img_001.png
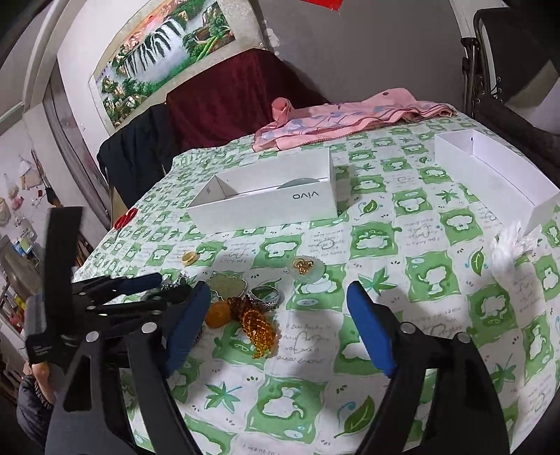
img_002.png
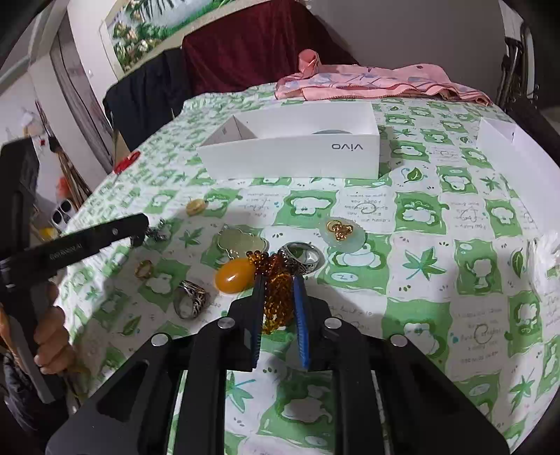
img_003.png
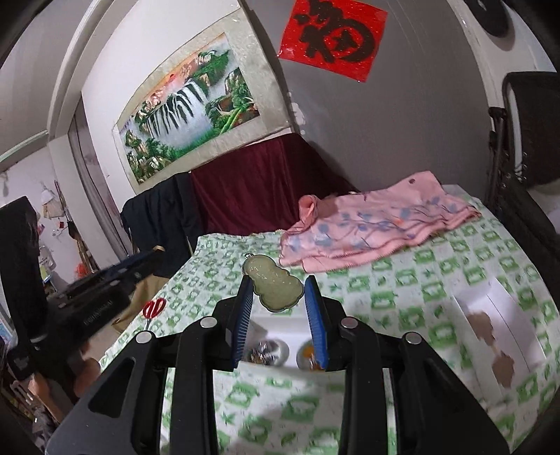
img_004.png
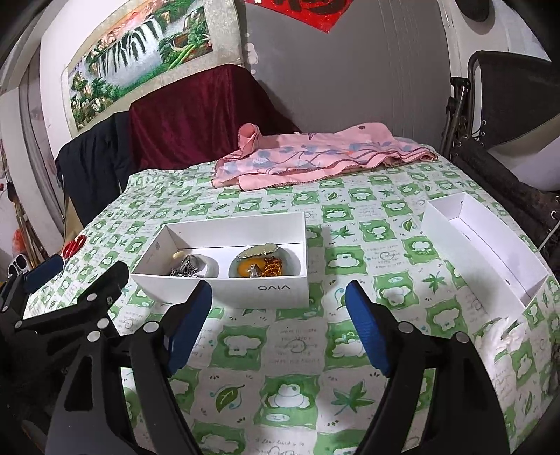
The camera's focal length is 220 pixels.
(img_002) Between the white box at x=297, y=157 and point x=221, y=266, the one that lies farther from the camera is the white box at x=297, y=157.
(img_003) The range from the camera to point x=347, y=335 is 2.8 inches.
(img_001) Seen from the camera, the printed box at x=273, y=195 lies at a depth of 8.7 inches.
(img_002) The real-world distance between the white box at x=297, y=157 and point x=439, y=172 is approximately 5.6 inches.
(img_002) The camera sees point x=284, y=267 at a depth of 5.1 inches.
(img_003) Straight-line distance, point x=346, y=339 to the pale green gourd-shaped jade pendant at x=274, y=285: 2.5 inches.
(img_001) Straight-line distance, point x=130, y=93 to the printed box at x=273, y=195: 48.0 inches.
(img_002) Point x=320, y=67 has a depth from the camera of 19.7 inches.
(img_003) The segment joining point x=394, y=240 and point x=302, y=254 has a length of 8.3 inches.
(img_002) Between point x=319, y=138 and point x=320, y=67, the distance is 21.1 inches.
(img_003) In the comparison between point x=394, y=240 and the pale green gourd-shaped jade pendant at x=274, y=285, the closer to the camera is the pale green gourd-shaped jade pendant at x=274, y=285.
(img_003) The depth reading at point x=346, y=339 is 2.8 inches.
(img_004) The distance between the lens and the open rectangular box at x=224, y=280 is 6.7 inches.
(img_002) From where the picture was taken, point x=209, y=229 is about 7.3 inches away.
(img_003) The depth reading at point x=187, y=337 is 2.6 inches.
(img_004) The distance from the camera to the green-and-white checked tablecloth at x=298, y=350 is 6.0 inches.
